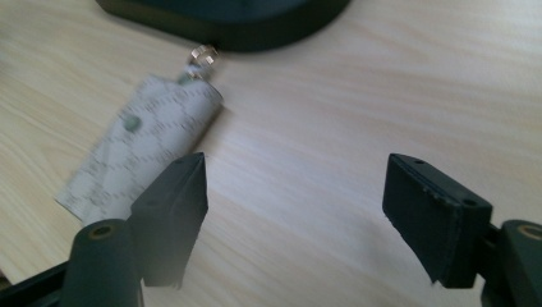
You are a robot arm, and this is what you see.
closest to cam between the point at (379, 293) and the point at (506, 270)?
the point at (506, 270)
Compute the depth of the point at (152, 67) in camera coordinates. (Unit: m)
0.228 meters
For this image, determine the depth of the point at (68, 14). (Unit: m)
0.300 meters
Give the range difference of the point at (520, 73) relative to the point at (514, 204). (Unit: m)
0.024 meters
